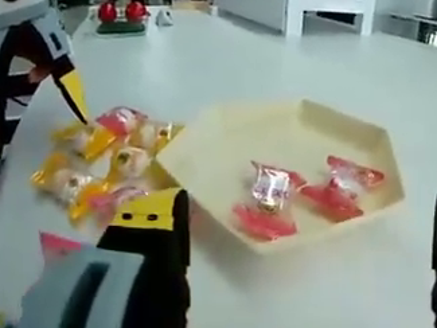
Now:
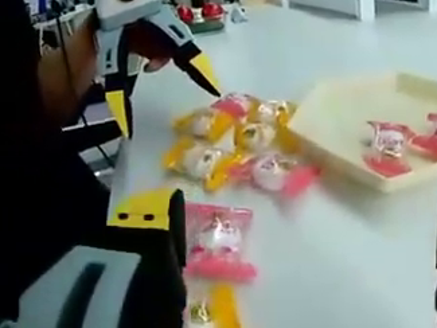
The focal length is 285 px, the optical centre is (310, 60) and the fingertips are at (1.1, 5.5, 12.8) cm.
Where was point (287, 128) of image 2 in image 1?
[156, 159]
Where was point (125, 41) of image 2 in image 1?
[7, 45]
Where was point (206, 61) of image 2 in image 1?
[78, 79]
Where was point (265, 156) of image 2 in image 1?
[132, 189]
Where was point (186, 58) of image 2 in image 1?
[58, 74]
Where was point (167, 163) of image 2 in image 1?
[38, 180]
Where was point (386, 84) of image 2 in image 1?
[289, 113]
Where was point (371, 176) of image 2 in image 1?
[237, 237]
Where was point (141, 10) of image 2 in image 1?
[25, 12]
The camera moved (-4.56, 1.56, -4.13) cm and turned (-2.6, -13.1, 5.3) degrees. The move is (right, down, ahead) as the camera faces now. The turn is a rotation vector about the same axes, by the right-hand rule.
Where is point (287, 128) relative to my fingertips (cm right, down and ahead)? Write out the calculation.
In image 1: (156, 159)
Lens distortion: too large to triangulate
Depth ≈ 25.6 cm
Right of the camera ≈ -2.2 cm
Down from the camera ≈ 6.3 cm
Offset = (right, down, depth) - fingertips = (-2.2, 6.3, 25.6) - (1.1, 5.5, 12.8) = (-3.3, 0.8, 12.8) cm
Between the fingers? no
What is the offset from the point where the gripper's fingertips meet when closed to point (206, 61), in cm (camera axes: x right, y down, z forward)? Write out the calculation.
In image 1: (78, 79)
Lens distortion: too large to triangulate
Depth ≈ 27.2 cm
Right of the camera ≈ -10.5 cm
Down from the camera ≈ 0.1 cm
Offset = (right, down, depth) - fingertips = (-10.5, 0.1, 27.2) - (1.1, 5.5, 12.8) = (-11.6, -5.4, 14.4) cm
Between the fingers? no
